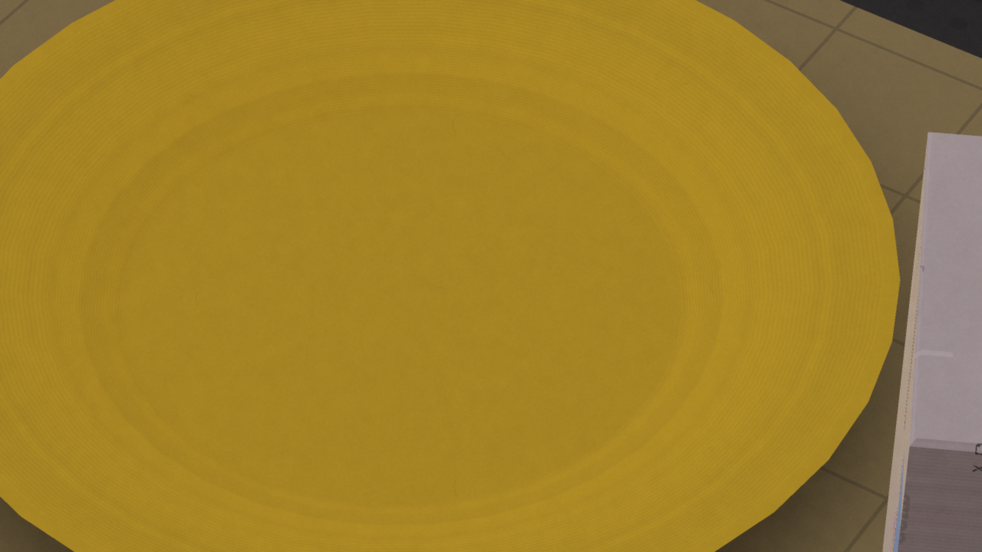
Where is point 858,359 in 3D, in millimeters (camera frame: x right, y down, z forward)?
(69, 16, 736)

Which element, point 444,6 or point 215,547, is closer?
point 215,547

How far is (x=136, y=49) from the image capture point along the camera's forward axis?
80.2 cm

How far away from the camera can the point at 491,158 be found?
79.3 cm

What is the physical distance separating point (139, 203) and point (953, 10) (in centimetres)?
134.9

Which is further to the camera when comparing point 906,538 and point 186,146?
point 186,146

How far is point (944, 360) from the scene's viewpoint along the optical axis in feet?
1.631

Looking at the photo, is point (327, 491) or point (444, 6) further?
point (444, 6)

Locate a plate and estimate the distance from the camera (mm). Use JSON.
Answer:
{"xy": [426, 277], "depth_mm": 768}

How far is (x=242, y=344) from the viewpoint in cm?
75.5

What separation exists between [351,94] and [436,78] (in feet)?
0.058

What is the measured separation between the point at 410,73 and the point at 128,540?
14.4 centimetres

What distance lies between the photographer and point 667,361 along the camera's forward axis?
0.752m

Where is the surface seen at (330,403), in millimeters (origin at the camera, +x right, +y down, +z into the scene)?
(-31, 24, 744)

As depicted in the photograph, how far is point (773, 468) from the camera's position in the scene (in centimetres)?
71.7

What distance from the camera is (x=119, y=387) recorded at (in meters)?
0.744

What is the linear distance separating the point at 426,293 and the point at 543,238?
2.8cm

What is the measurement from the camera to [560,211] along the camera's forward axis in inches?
30.78
